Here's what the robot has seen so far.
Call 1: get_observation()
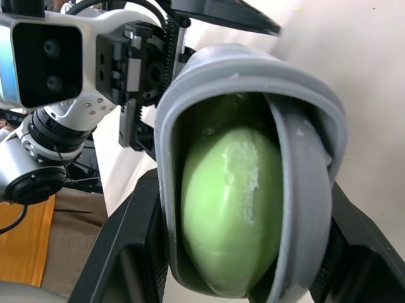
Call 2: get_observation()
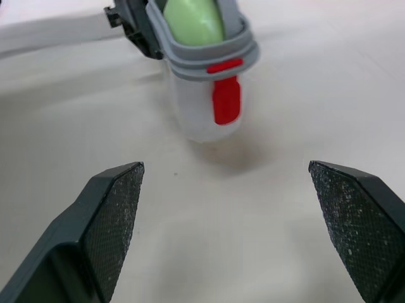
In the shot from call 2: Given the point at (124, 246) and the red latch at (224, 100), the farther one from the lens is the red latch at (224, 100).
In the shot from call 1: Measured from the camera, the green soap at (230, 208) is 2.1 inches away.
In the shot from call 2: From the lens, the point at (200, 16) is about 4.6 inches away.
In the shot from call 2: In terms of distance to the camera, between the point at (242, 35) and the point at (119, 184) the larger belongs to the point at (242, 35).
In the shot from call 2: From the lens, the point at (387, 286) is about 2.4 inches away.
